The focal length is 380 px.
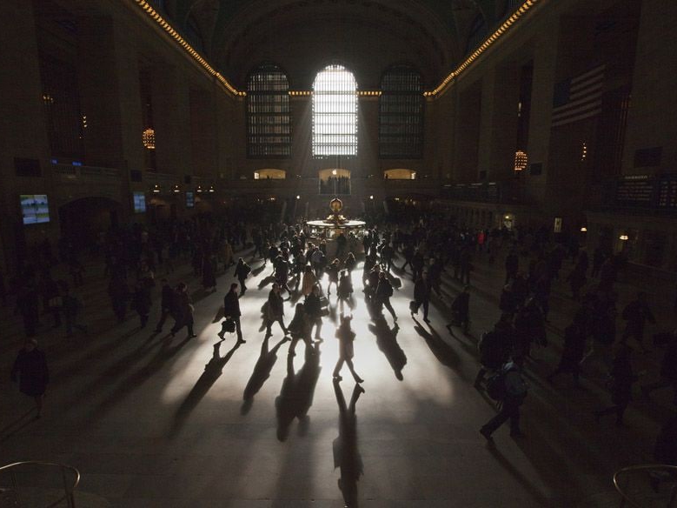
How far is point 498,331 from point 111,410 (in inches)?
225

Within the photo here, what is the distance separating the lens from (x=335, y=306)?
10.5 meters

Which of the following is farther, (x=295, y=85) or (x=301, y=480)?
(x=295, y=85)

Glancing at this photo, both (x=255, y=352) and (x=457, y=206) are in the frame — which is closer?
(x=255, y=352)

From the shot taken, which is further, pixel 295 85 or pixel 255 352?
pixel 295 85

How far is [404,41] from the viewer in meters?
44.1

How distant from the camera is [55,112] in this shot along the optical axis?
937 inches

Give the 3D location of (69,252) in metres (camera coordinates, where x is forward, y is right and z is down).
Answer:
(12.45, -8.77, -0.04)

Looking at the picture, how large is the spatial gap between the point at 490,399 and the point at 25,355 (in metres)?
6.60

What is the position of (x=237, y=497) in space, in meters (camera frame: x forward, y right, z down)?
(3.92, -1.04, 2.50)

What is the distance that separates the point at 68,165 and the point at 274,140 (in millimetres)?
33006

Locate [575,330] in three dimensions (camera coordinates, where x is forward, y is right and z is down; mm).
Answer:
(5942, 3686, 1194)

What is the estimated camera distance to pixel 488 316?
9.57 meters

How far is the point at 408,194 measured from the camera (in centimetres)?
3984

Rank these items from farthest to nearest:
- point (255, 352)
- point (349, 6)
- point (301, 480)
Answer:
point (349, 6)
point (255, 352)
point (301, 480)

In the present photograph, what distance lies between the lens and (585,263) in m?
10.5

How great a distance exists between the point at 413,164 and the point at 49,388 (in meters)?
46.1

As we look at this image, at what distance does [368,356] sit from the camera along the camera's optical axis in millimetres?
7314

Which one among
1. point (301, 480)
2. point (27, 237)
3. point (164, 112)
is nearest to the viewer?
point (301, 480)

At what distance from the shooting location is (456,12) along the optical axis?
32.1 metres

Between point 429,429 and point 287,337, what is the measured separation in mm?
3906

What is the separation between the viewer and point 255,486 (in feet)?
13.3

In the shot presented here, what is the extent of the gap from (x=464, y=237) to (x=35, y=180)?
17.5m
